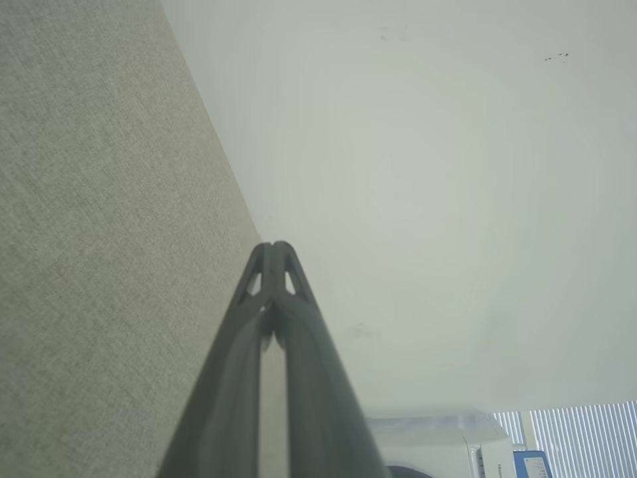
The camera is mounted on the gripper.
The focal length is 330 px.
Could you figure out which of the spot at pixel (566, 309) and the spot at pixel (438, 151) is farther away?
A) the spot at pixel (438, 151) B) the spot at pixel (566, 309)
=> B
Check whether the distance from the camera to the spot at pixel (146, 461) exceeds 80 millimeters.
A) No B) Yes
=> B
Is the spot at pixel (162, 115) nearer the camera than the spot at pixel (385, 75), or is it the reverse?
A) the spot at pixel (385, 75) B) the spot at pixel (162, 115)
=> B
which is nearer, the spot at pixel (582, 195) or the spot at pixel (609, 277)
A) the spot at pixel (609, 277) B) the spot at pixel (582, 195)
=> B
Say how far the spot at pixel (582, 195) is from the spot at pixel (609, 277).
A) 262 millimeters B) 963 millimeters C) 137 millimeters D) 503 millimeters
=> A
